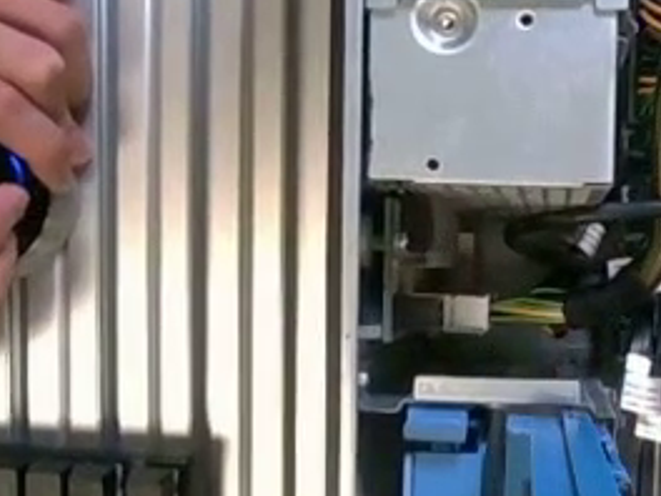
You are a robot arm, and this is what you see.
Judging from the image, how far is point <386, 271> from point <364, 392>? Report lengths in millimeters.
35 millimeters

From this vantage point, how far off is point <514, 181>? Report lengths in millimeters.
250 millimeters

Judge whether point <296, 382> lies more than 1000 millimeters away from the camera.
No

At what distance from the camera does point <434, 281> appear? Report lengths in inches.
13.3 inches

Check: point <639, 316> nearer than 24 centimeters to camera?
No

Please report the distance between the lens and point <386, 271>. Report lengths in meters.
0.279 meters

